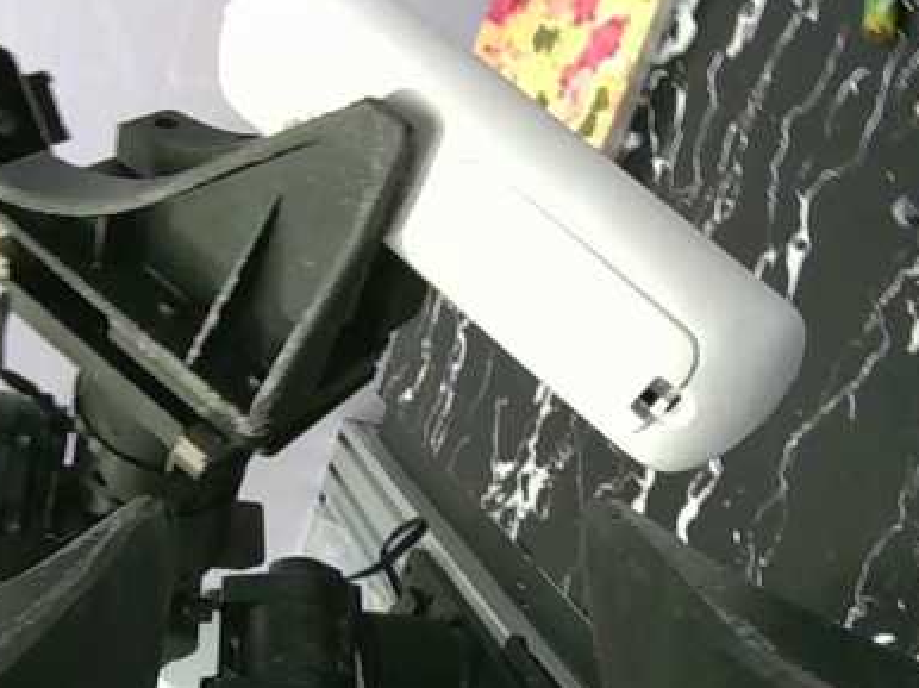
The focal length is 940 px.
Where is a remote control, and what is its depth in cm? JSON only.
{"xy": [527, 241], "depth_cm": 18.2}
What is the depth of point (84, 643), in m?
0.100
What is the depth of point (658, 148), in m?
0.478
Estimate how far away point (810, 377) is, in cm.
36.1
